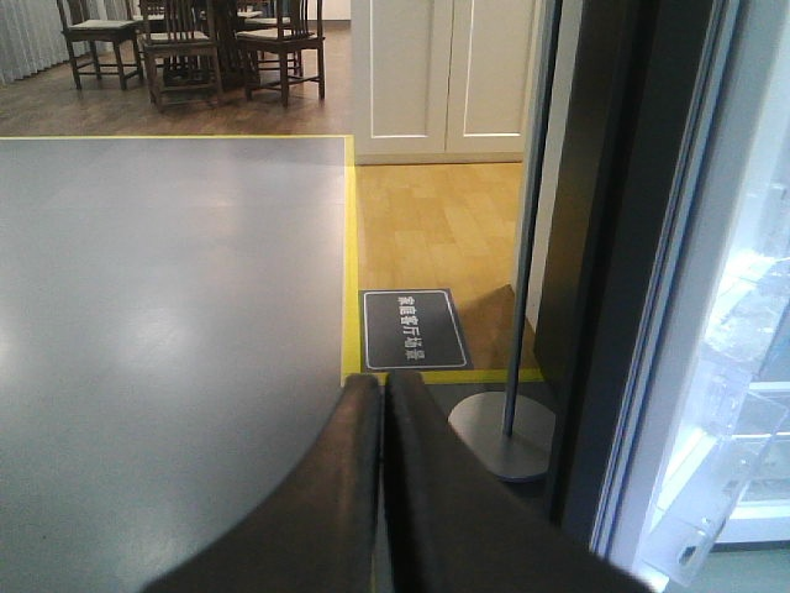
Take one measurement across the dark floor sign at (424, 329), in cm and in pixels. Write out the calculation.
True span ≈ 29.3 cm
Endpoints: (363, 331), (460, 328)
Span in the image = √((460 - 363)² + (331 - 328)²) = 97 px
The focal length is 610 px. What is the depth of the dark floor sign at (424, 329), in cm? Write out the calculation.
Distance = focal length × true span / span in the image = 610 × 29.3 / 97 = 184.3 cm
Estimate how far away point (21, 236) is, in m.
2.483
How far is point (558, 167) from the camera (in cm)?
141.4
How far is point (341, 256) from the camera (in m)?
2.275
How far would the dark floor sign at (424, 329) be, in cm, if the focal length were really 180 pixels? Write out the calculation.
Distance = focal length × true span / span in the image = 180 × 29.3 / 97 = 54.4 cm
